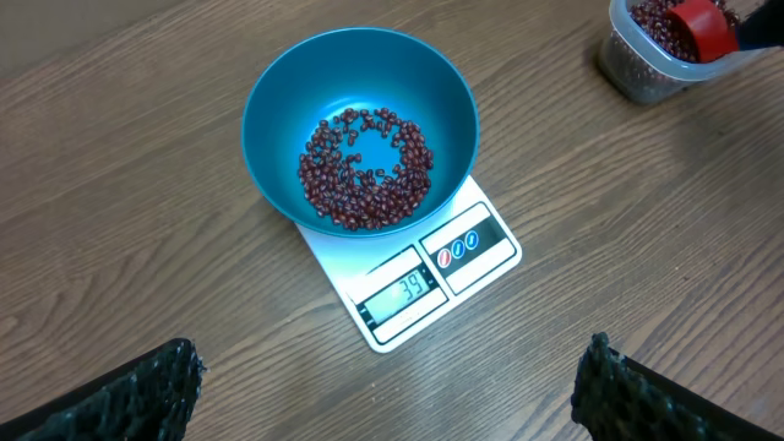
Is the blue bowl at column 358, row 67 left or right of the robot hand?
My answer: left.

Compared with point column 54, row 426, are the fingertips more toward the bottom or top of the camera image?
The fingertips are closer to the top edge than point column 54, row 426.

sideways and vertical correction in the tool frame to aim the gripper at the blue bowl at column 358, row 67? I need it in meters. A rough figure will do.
Move 0.03 m left and 0.04 m up.

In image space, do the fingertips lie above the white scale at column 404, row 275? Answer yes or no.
No.

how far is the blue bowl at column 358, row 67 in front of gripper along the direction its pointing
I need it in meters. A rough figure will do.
0.28 m from the fingertips.

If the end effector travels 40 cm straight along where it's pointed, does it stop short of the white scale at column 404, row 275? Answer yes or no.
No.

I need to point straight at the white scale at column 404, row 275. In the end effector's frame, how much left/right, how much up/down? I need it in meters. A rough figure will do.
It's 0.01 m right and 0.11 m down.

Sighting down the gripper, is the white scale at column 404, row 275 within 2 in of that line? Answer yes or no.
No.

